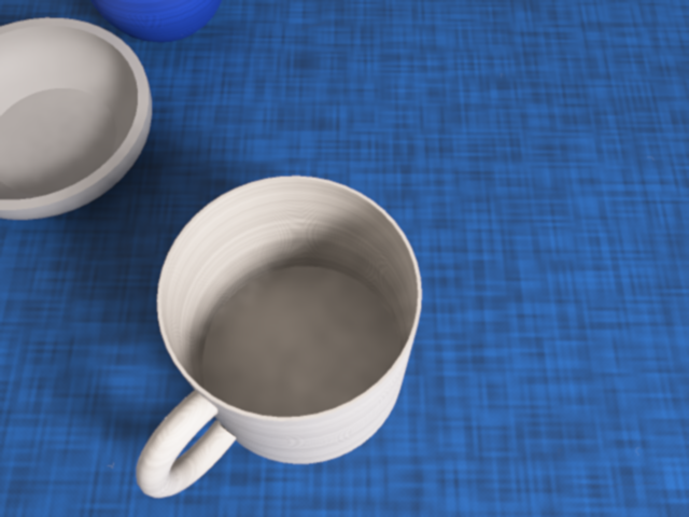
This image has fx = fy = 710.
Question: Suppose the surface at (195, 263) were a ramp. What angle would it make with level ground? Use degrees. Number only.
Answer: 90

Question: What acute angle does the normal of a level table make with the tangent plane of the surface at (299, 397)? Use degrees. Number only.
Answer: 90

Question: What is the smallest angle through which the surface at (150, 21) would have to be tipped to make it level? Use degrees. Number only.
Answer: 90

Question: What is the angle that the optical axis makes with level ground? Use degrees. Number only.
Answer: 65

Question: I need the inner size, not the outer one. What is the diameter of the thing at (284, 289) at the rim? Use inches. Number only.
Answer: 3.1

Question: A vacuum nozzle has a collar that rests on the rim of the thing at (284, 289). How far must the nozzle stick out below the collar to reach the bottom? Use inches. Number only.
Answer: 2.8

